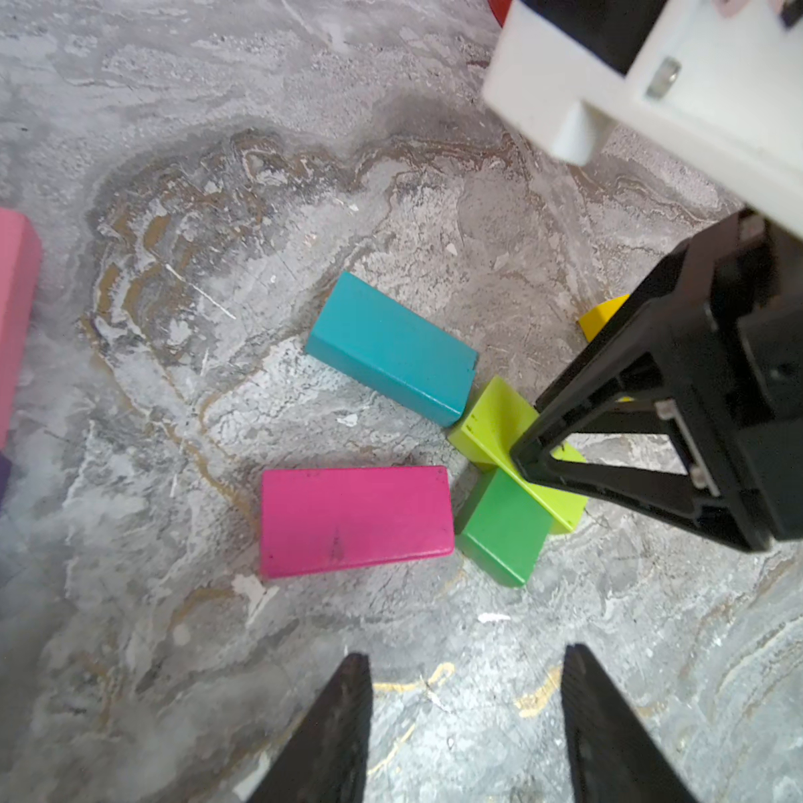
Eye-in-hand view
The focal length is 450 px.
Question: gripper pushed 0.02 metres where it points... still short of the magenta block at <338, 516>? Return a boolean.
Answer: true

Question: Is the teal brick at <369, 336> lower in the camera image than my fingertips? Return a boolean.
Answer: false

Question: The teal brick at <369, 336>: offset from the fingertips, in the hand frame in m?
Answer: 0.03 metres left, 0.04 metres up, 0.09 metres forward

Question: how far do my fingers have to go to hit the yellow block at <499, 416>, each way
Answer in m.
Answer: 0.01 metres right, 0.01 metres up, 0.09 metres forward

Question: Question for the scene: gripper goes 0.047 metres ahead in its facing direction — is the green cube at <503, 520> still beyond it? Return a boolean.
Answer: true

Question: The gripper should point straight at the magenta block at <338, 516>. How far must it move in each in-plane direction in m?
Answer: 0.04 metres left, 0.00 metres up

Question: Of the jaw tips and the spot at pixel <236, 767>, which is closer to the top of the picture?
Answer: the jaw tips

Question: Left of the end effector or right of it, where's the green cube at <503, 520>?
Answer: right

